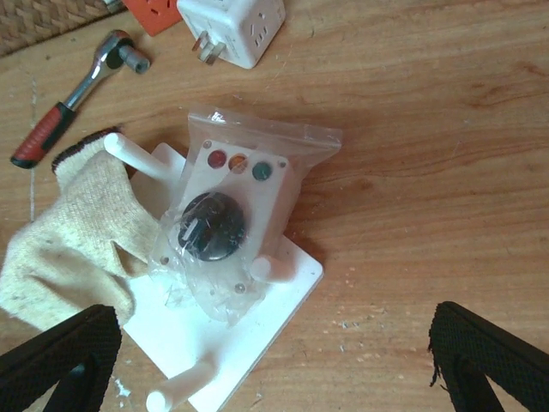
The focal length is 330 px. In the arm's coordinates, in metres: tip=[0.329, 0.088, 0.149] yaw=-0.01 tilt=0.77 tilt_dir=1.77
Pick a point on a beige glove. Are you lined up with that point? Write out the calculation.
Beige glove: at (69, 240)
Spot straight below the gripper: (317, 309)
Offset right in the picture ≈ -0.139 m
Offset up in the picture ≈ 0.039 m
Picture right, in the arm's axes = (cos(yaw), sin(yaw)) = (cos(-0.01), sin(-0.01)) = (1.000, -0.010)
Picture up, in the arm's axes = (-sin(yaw), cos(yaw)) = (0.010, 1.000)
Move = offset right × picture right + offset up × picture up = -0.139 × (1.000, -0.010) + 0.039 × (0.010, 1.000) = (-0.139, 0.040) m
Target = tip + move = (0.329, 0.088) + (-0.139, 0.040) = (0.190, 0.128) m
Distance to move = √((-0.139)² + 0.040²) = 0.145 m
Lined up (within 0.02 m)? 0.145 ≥ 0.02, so no
